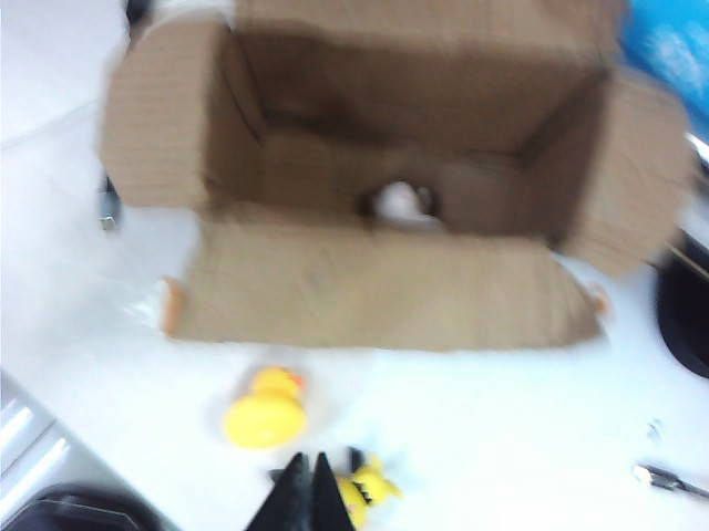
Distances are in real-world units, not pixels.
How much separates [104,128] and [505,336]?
0.729 ft

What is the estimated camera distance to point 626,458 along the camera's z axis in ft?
1.16

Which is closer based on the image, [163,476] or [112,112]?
[112,112]

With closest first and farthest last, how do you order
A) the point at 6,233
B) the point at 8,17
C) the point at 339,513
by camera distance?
the point at 339,513 < the point at 6,233 < the point at 8,17

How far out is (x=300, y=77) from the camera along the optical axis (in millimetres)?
295

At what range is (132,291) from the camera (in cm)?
34.7

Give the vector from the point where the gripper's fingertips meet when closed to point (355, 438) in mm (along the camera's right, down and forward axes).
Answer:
(5, 78, 237)

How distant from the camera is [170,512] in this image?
305mm

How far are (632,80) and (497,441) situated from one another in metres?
0.24

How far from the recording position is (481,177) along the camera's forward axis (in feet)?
1.21

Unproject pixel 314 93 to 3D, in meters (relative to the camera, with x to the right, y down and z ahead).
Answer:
(-0.029, -0.105, 0.310)

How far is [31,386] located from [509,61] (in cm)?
34.2

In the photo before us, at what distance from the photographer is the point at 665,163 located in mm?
252

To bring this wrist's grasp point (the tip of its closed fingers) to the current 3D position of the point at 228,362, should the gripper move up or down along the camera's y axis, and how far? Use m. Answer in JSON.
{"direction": "down", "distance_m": 0.029}

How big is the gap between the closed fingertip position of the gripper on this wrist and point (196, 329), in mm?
148

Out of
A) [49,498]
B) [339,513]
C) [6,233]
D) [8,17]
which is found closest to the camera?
[339,513]

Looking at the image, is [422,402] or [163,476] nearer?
[163,476]

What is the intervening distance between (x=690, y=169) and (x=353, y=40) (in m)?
0.18

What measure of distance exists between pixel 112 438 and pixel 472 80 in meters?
0.30

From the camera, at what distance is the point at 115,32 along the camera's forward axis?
0.41 metres

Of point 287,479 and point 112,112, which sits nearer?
point 287,479

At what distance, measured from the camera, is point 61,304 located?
33.8 centimetres

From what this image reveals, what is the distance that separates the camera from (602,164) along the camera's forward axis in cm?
24.6

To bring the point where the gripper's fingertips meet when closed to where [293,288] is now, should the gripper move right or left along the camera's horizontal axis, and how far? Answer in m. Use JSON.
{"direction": "left", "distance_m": 0.023}

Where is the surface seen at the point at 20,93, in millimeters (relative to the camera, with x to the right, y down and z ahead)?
(-260, -131, 385)

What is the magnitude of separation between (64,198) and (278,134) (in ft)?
0.52

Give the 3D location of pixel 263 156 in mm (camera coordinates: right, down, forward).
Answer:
(-71, -78, 364)
